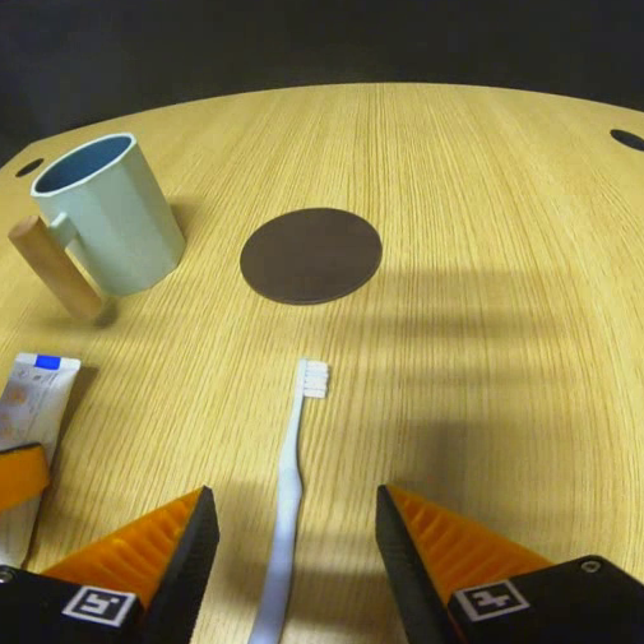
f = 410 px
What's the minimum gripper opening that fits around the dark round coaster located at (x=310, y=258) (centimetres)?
9.2 centimetres
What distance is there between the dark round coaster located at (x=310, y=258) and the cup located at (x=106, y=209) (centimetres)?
13.3 centimetres
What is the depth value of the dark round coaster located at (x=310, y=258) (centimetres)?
25.8 centimetres
